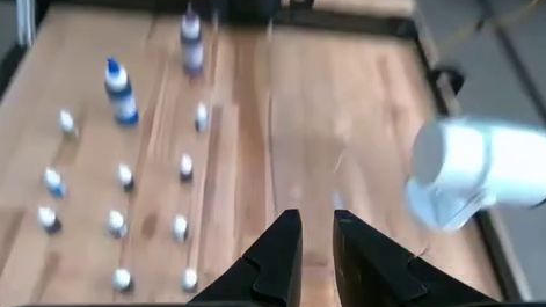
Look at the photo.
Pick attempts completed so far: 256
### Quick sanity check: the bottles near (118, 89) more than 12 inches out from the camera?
Yes.

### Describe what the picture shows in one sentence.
A black gripper hangs over a wooden table where small bottle-like items are set out in rows near two larger bottles, with a white piece of robotic equipment at the right.

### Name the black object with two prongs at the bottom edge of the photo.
A robot gripper

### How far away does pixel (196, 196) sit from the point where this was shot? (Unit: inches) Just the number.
20.8

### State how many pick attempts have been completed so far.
256 pick attempts

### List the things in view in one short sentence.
In view are a wooden tabletop, several small bottle-like items, two larger bottles with blue on them, a black gripper and a white robot arm part.

